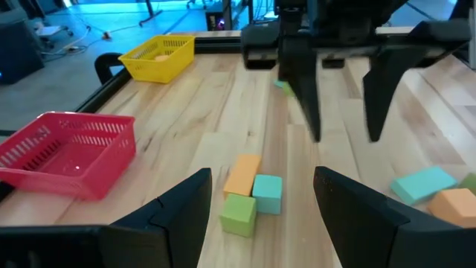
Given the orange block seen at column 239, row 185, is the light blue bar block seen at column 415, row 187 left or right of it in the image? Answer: right
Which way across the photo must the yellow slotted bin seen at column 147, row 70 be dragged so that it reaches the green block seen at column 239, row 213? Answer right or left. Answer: right
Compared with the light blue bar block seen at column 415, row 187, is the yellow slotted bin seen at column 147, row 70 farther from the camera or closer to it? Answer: farther
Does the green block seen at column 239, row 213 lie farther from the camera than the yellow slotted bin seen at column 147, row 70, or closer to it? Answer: closer
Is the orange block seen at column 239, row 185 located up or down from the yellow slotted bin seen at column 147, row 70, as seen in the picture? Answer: down
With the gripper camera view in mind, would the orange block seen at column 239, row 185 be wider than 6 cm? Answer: Nope
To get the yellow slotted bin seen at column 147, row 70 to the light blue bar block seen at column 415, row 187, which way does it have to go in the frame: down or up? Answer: down
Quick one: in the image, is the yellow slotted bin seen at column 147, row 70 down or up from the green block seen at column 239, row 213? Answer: up
